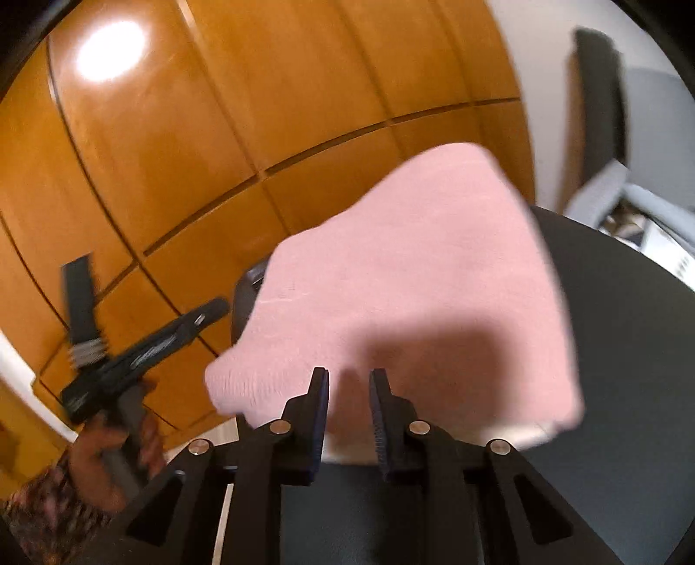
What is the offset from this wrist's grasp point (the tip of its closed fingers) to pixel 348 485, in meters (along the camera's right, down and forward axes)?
(0.000, 0.112, 0.056)

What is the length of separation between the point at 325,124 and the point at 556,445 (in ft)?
2.282

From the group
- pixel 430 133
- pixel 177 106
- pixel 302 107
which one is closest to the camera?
pixel 177 106

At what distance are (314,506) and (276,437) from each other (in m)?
0.164

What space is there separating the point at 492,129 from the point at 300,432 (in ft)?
3.682

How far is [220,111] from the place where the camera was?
41.6cm

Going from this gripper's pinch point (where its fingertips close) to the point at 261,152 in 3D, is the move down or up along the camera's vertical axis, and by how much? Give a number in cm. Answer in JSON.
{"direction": "up", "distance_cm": 37.2}

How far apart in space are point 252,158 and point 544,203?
50.04 inches

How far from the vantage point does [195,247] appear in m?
0.529

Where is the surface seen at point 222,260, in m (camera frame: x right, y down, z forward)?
(-0.289, -0.102, 0.573)

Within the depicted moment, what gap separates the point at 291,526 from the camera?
167 millimetres

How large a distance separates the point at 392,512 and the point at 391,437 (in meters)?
0.139

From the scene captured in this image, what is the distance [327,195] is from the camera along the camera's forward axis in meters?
0.620

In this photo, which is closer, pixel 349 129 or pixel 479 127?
pixel 349 129

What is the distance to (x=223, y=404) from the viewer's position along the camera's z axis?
0.185m

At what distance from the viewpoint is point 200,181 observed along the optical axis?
18.51 inches

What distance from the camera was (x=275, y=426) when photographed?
3.17 inches

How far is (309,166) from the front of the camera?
56.5 centimetres

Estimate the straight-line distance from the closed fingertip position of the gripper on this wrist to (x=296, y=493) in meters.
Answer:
0.151

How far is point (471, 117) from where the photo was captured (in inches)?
26.81

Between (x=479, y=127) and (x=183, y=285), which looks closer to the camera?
(x=183, y=285)

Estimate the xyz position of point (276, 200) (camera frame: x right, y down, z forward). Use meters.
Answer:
(-0.162, -0.240, 0.570)

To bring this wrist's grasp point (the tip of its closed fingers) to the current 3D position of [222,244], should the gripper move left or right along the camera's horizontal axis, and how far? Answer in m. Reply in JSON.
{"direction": "left", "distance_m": 0.284}

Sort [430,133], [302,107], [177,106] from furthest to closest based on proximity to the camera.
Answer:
[430,133] > [302,107] > [177,106]

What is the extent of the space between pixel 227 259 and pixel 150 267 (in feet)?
0.636

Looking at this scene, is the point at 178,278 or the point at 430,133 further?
the point at 430,133

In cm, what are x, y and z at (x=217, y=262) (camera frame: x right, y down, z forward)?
(-30.0, -9.9, 56.9)
